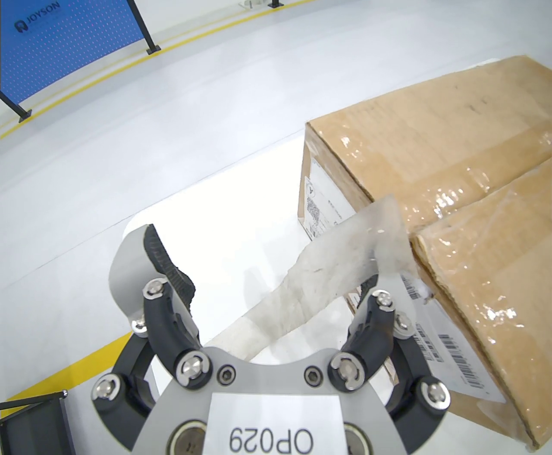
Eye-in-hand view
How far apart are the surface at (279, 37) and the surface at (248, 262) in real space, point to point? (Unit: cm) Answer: 234.8 centimeters.
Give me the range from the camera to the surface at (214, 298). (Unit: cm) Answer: 26.9 centimeters.
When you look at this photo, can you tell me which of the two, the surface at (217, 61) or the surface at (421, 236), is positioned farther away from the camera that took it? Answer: The surface at (217, 61).
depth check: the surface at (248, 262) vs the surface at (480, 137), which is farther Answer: The surface at (248, 262).
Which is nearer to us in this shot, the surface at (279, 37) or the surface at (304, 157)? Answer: The surface at (304, 157).
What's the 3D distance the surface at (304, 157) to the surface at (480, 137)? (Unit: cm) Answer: 14.1 centimeters.
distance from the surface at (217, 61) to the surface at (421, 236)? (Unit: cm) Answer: 221.0 centimeters.
